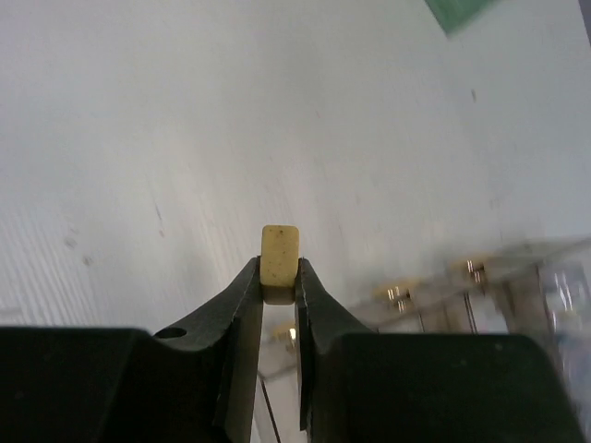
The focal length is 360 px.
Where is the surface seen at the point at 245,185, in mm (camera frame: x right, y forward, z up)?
(-38, 270, 31)

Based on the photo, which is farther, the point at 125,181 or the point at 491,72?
the point at 491,72

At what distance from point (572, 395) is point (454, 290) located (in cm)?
16.1

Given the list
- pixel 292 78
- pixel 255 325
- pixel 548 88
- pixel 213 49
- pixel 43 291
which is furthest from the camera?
pixel 548 88

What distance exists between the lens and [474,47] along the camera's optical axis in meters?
0.366

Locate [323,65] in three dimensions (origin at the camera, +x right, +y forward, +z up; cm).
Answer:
(2.3, 30.2, 13.5)

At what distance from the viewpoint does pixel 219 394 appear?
0.061 meters

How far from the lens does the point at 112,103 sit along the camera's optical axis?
9.52 inches

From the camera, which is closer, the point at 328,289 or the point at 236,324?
the point at 236,324

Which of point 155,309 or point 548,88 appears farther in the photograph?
point 548,88

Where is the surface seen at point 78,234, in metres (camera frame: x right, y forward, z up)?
(-0.138, 0.228, -0.005)

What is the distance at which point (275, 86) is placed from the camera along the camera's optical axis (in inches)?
11.24

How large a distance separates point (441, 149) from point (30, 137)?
32.6cm

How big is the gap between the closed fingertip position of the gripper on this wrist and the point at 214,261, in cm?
12.0

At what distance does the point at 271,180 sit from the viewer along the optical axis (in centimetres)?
27.7

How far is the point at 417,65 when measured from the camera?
0.338 metres

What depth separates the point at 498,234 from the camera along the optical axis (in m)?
0.356

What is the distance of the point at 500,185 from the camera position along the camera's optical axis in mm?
364

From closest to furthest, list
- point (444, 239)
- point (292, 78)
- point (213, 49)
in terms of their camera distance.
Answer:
point (213, 49) < point (292, 78) < point (444, 239)

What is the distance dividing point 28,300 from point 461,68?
410mm

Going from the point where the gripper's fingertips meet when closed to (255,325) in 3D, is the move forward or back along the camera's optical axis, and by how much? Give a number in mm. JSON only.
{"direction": "back", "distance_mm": 36}

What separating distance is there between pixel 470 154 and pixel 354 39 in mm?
157

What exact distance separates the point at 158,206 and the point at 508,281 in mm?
321

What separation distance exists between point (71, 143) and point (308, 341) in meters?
0.229

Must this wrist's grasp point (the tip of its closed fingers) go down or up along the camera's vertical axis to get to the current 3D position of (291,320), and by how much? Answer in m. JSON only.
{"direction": "down", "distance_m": 0.054}

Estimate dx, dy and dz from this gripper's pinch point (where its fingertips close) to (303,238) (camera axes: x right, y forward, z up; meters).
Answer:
(0.012, 0.133, 0.008)

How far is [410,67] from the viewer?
335mm
